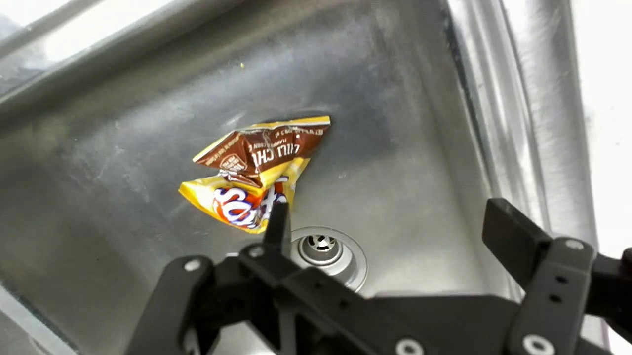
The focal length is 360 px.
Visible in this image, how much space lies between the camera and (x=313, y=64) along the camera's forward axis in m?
0.310

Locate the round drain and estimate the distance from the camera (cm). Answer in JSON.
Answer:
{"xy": [321, 248], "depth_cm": 43.0}

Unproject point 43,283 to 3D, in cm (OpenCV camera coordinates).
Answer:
(-23.9, 9.5, 31.3)

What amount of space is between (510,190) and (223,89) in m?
0.244

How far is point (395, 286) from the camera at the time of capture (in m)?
0.424

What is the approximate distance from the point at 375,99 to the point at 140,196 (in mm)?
262

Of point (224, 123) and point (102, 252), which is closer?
point (224, 123)

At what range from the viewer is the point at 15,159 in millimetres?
316

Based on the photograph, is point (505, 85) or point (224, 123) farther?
point (224, 123)

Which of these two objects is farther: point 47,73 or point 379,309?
point 47,73

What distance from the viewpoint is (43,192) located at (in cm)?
33.5

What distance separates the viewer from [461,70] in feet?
0.614

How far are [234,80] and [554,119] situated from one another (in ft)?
0.799

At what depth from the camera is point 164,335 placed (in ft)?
0.260

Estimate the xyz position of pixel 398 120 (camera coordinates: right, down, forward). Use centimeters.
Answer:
(7.3, -4.9, 32.9)

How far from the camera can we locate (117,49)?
0.702 feet

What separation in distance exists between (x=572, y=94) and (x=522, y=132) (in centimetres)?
2.9

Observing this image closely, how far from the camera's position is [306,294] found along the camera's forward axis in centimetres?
8.6
